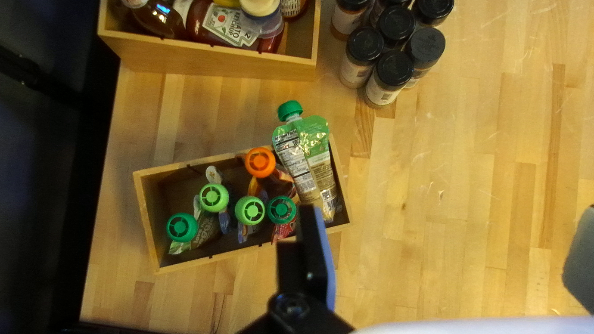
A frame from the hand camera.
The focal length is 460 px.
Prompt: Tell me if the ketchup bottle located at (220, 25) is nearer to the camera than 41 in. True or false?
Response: True

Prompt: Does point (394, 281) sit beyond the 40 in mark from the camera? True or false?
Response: False

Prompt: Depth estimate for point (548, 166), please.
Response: I'd say 25.8 in.

